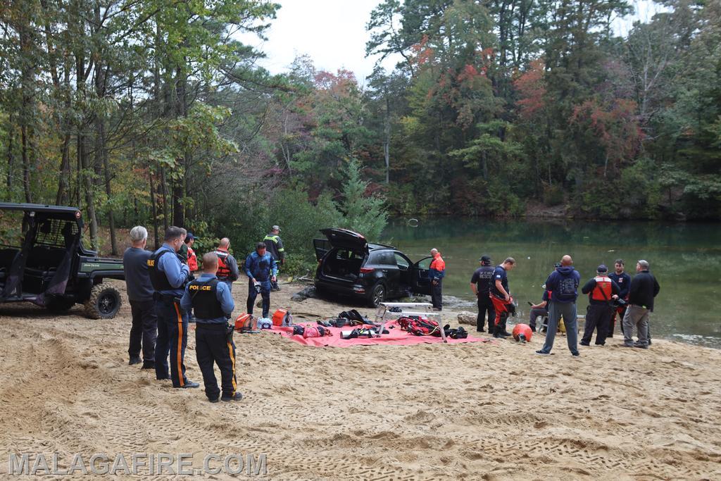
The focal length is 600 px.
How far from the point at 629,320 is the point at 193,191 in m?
15.6

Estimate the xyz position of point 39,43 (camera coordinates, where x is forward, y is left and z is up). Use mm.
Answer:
(12219, 6573, 4040)

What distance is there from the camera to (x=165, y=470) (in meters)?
4.64

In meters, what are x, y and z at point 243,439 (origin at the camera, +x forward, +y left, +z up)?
(5.34, 1.05, -1.78)

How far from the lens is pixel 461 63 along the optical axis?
5150 centimetres

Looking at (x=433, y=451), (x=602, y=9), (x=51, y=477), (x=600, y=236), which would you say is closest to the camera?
(x=51, y=477)

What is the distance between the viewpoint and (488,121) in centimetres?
5256

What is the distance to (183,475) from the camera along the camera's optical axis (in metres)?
4.59

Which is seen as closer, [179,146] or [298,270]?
[179,146]

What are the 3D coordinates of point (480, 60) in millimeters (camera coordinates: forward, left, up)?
(51188, -10307, 15415)

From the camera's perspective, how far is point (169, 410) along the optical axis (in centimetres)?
592

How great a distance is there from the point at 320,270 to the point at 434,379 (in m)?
7.42

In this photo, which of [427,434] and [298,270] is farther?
[298,270]

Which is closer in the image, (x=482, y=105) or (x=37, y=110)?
(x=37, y=110)

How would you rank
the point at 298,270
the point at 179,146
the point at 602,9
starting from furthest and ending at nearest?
the point at 602,9 → the point at 298,270 → the point at 179,146

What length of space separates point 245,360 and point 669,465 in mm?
5101

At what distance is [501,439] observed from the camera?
5520mm

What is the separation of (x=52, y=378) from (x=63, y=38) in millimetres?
8503

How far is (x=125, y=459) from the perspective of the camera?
4.79 meters

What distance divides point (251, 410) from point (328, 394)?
1.04 m

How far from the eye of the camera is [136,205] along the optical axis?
24.7 metres

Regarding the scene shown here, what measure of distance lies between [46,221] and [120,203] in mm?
8437

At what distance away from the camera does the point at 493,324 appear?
1127cm
